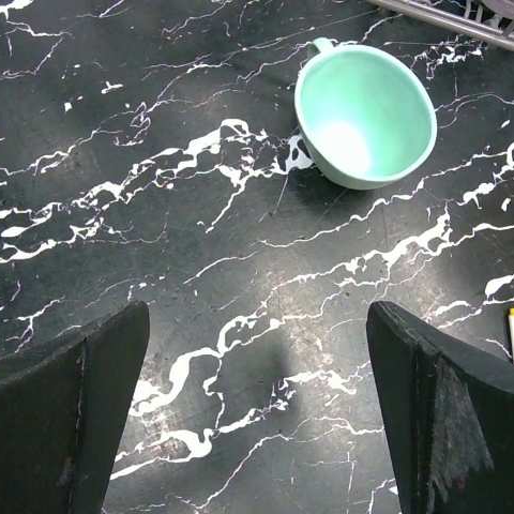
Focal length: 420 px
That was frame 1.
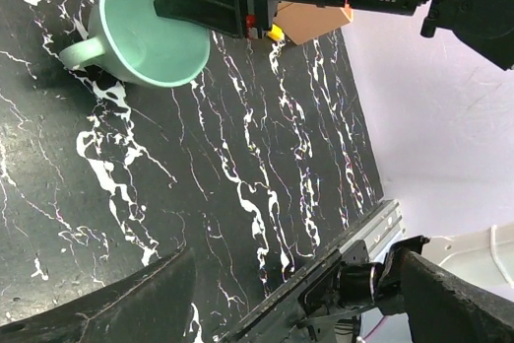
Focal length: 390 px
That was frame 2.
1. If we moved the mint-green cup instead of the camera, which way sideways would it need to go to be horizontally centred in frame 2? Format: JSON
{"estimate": "right"}
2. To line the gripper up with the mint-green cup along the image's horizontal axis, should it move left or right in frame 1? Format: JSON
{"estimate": "right"}
